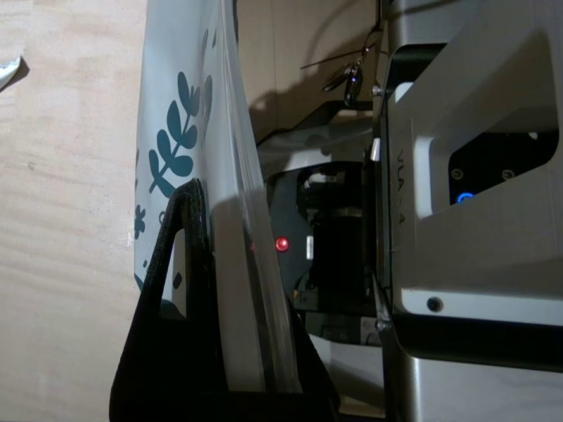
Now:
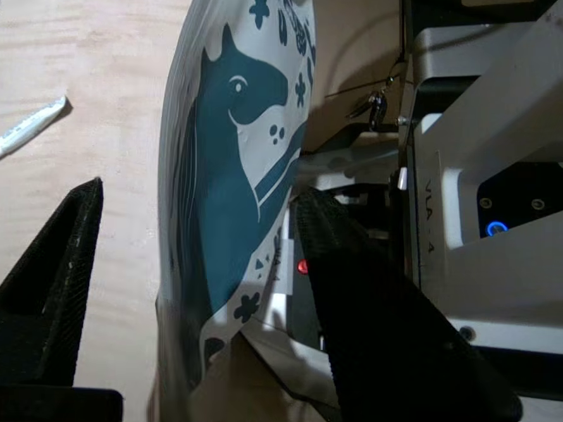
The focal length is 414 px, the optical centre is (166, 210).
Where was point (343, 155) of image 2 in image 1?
[321, 133]
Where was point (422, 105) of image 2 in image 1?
[396, 73]
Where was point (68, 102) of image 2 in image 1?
[23, 63]
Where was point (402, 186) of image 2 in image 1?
[374, 158]
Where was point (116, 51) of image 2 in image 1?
[75, 9]
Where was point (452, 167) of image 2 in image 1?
[424, 136]
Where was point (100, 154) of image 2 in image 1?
[58, 118]
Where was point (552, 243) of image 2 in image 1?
[518, 204]
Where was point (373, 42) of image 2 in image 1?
[353, 20]
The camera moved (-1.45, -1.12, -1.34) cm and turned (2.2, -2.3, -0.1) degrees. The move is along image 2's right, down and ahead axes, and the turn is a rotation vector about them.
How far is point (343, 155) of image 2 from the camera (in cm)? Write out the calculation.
Same point in image 1: (321, 133)
Lens distortion: small
Without the rotation = (321, 133) rotated by (-2.2, 2.3, 0.1) degrees = (339, 149)
Parallax in y = 149 - 155 = -6 px, too small to triangulate
Estimated depth ≈ 77.8 cm
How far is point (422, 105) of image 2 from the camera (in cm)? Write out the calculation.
Same point in image 1: (396, 73)
Lens distortion: small
Without the rotation = (396, 73) rotated by (-2.2, 2.3, 0.1) degrees = (416, 88)
Parallax in y = 88 - 105 = -17 px
Pixels from centre = 88 - 210 = -122 px
Depth = (focal length · move down - pixels from centre · move ahead) / parallax = (414 · (-1.12) - (-122) · (-1.34)) / (-17) = (-463.68 - 163.48) / (-17) = -627.16 / (-17) = 36.9 cm
